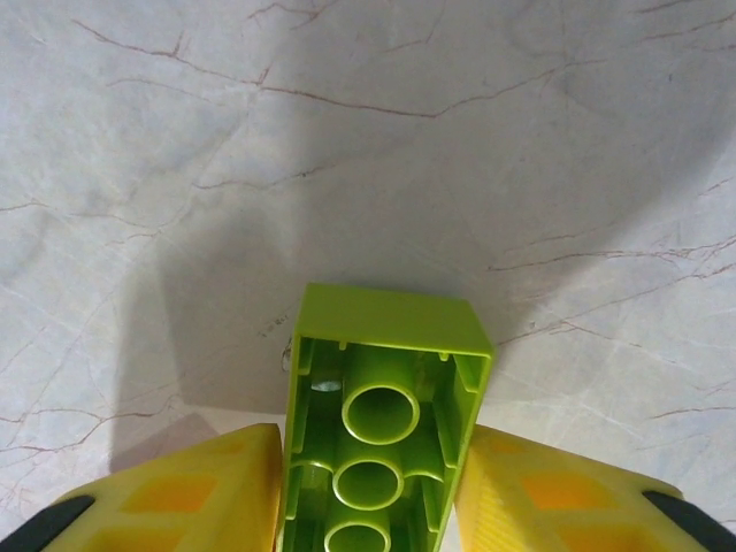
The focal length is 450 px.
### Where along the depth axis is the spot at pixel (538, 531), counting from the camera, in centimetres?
5.5 cm

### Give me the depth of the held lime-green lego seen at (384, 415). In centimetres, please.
7.9 cm

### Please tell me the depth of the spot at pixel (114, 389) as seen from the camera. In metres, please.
0.100 m

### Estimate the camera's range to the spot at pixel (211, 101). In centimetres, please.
7.8 cm

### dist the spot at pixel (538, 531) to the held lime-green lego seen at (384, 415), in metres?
0.031 m

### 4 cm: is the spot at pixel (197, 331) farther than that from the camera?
yes

